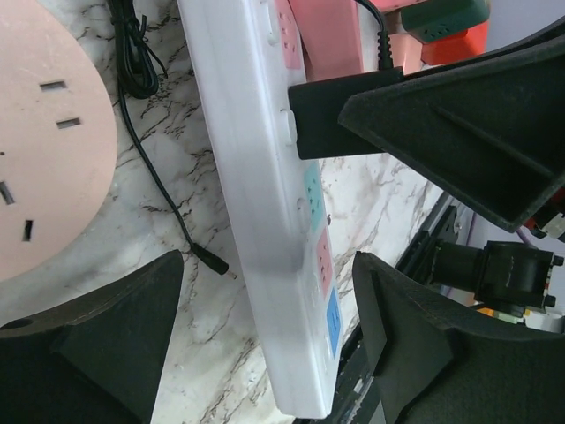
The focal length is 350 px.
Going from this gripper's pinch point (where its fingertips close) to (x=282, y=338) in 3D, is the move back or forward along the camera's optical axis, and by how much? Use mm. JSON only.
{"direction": "forward", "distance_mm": 24}

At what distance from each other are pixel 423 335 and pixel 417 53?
0.315 m

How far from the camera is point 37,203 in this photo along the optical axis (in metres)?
0.119

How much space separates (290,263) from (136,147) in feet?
0.310

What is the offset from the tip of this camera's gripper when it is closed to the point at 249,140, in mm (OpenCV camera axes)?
(-8, -50, -9)

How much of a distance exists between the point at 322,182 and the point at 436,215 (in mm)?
294

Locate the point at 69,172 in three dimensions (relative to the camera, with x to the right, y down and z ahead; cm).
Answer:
(-7.8, -1.6, 12.4)

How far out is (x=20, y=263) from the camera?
118 mm

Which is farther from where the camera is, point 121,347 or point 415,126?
point 415,126

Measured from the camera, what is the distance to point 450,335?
0.068 m

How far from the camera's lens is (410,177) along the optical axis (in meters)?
0.420

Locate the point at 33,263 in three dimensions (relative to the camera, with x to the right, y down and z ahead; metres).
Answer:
(-0.089, 0.017, 0.121)

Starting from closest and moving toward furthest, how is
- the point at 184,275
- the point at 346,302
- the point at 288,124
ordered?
the point at 288,124 < the point at 184,275 < the point at 346,302

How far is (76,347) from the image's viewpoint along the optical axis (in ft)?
0.235

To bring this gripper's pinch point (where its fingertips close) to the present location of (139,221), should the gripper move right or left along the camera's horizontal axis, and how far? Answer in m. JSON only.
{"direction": "left", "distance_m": 0.068}

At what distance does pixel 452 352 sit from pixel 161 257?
10.5cm

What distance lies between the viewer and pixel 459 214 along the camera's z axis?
1.912 ft

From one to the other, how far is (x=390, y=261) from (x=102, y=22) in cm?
36.3

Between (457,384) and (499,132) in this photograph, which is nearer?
(457,384)

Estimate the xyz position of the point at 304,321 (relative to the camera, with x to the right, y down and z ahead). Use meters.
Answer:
(0.009, 0.050, 0.166)

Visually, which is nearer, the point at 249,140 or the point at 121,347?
the point at 121,347

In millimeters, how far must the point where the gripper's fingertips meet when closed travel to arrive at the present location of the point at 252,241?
14

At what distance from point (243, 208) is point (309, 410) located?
115 millimetres

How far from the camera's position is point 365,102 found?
13.9cm

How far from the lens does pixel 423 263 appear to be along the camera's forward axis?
0.471 metres

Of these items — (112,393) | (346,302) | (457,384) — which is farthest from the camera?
(346,302)

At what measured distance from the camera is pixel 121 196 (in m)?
0.168
